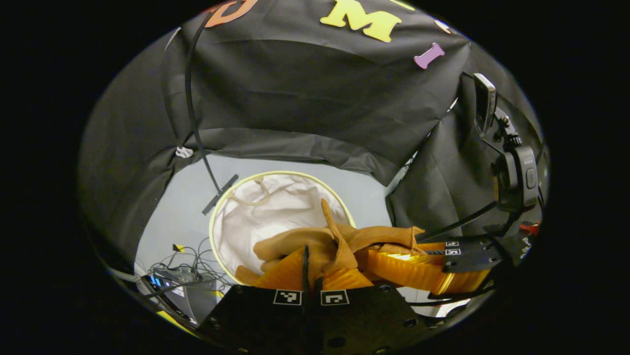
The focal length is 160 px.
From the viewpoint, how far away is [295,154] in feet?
3.336

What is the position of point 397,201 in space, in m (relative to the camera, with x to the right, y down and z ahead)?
(0.613, 0.180, 1.121)

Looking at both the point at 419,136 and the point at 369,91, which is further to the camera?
the point at 419,136

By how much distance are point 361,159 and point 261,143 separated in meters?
0.691

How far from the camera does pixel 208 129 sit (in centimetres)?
76.0

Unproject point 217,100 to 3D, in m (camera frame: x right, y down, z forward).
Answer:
(-0.502, -0.450, 0.572)

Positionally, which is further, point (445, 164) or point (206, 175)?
point (206, 175)

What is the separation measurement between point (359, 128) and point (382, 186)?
65.8 cm

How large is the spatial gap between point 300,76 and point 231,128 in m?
0.526

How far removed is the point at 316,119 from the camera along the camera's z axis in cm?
77.4

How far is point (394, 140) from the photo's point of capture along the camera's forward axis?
0.882 metres

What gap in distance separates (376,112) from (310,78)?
392 mm

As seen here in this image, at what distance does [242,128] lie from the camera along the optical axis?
809 millimetres

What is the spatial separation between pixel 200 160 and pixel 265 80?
0.799 meters

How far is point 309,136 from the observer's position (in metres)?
0.930

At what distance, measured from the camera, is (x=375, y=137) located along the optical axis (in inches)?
35.08

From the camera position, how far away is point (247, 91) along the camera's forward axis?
0.562 metres

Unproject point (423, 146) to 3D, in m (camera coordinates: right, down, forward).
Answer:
(0.689, -0.255, 0.856)

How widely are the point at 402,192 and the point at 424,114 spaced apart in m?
0.659

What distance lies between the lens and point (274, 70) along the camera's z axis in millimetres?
481

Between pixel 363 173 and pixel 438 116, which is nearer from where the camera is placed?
pixel 438 116

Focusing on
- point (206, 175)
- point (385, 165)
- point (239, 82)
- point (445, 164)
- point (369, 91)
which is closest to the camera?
point (239, 82)

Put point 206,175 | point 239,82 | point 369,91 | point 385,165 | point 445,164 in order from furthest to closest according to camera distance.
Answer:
point 385,165 > point 206,175 > point 445,164 > point 369,91 > point 239,82
